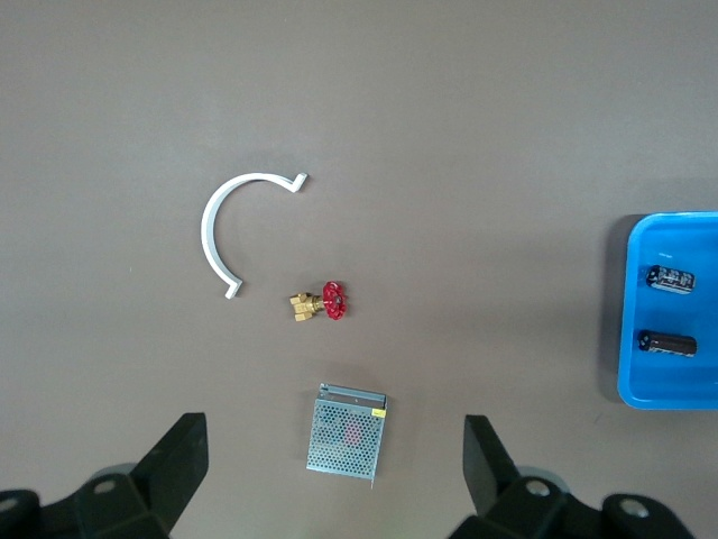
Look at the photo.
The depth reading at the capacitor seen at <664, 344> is 0.569 m.
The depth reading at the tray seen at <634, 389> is 0.593 m.
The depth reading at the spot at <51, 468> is 0.685 m.
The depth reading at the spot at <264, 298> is 0.621 m.
